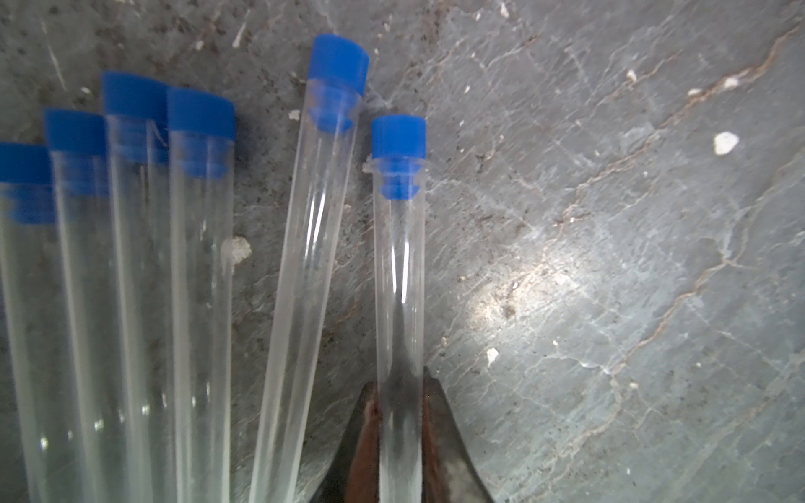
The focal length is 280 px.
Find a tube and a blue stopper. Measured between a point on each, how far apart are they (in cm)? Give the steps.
Tube: pixel (303, 329), depth ≈ 9.1 cm
Blue stopper: pixel (199, 112), depth ≈ 7.4 cm
Gap across the image ≈ 6.2 cm
Depth gap = 9.1 - 7.4 = 1.7 cm
Distance = √(gap across the image² + depth gap²) = √(6.2² + 1.7²) = 6.4 cm
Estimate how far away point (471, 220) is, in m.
0.091
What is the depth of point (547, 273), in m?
0.093
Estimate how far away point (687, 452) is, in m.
0.101
